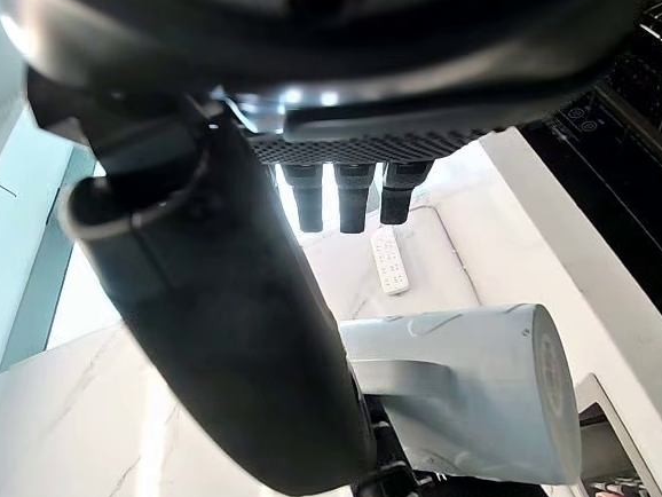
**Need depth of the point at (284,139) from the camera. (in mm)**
approx. 71 mm

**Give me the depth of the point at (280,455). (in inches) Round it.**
approx. 3 in

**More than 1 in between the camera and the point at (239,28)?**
yes

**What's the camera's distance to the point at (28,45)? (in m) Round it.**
approx. 0.04 m

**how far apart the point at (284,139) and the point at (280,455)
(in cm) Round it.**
approx. 7 cm

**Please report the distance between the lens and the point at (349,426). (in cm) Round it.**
approx. 8 cm

